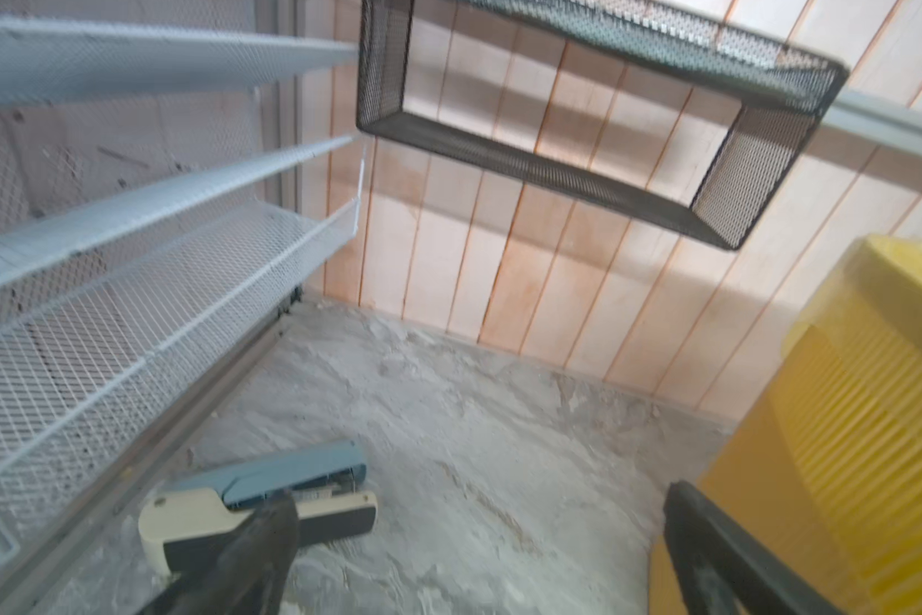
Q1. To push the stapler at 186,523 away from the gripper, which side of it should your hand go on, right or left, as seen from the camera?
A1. right

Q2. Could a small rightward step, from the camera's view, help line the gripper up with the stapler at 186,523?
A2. no

